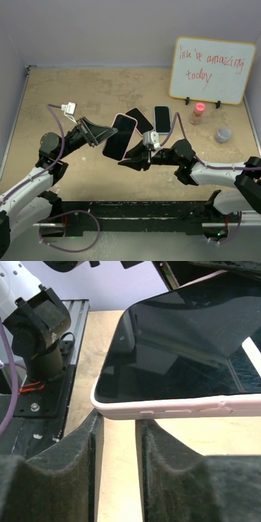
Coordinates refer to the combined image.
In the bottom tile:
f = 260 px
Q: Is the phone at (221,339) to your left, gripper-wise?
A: No
